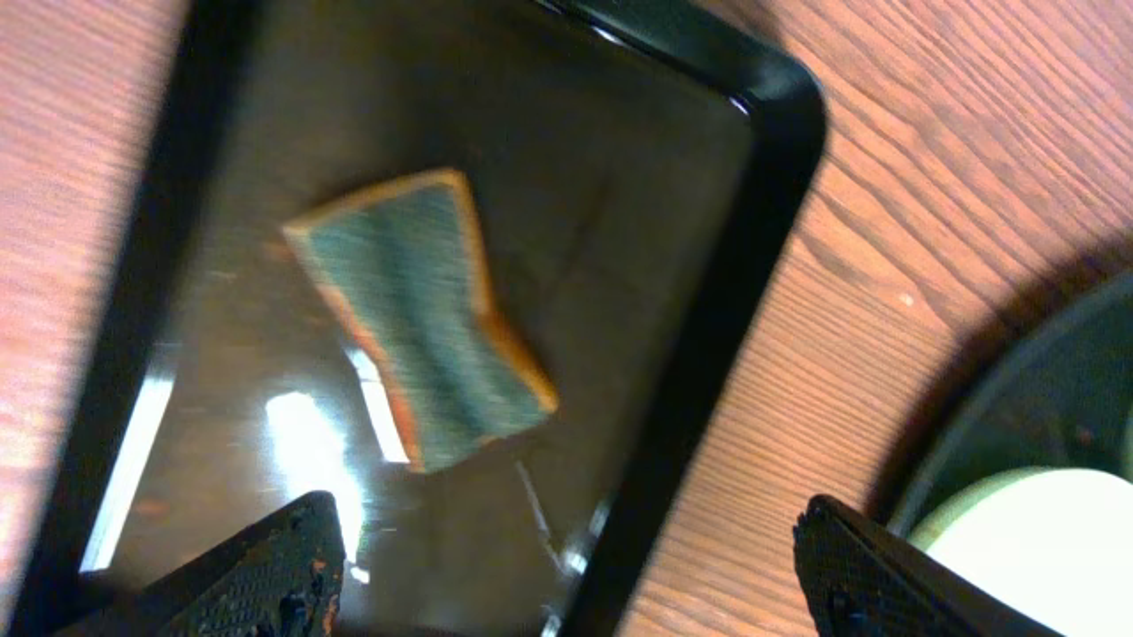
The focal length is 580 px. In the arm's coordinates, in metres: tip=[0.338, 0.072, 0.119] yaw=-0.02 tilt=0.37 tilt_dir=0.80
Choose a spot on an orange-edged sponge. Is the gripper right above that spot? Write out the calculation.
Orange-edged sponge: at (425, 319)
Going straight down, the gripper lands at: (489, 361)
Offset right in the picture ≈ -0.020 m
Offset up in the picture ≈ 0.017 m
Picture right, in the arm's axes = (cos(yaw), sin(yaw)) = (cos(-0.02), sin(-0.02)) = (1.000, -0.020)
Picture up, in the arm's axes = (-sin(yaw), cos(yaw)) = (0.020, 1.000)
Move = offset right × picture right + offset up × picture up = -0.020 × (1.000, -0.020) + 0.017 × (0.020, 1.000) = (-0.020, 0.017) m
Target = tip + move = (0.338, 0.072) + (-0.020, 0.017) = (0.318, 0.089) m
Distance to move = √((-0.020)² + 0.017²) = 0.026 m
Lined up (within 0.02 m)? 0.026 ≥ 0.02, so no
